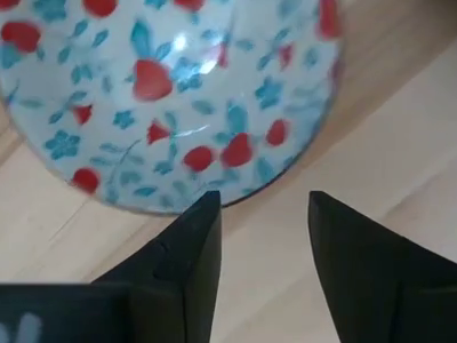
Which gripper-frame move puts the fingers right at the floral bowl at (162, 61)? 0.041m to the left, then 0.030m up, then 0.072m forward
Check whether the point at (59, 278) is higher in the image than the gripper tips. no
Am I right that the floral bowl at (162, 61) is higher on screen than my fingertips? yes
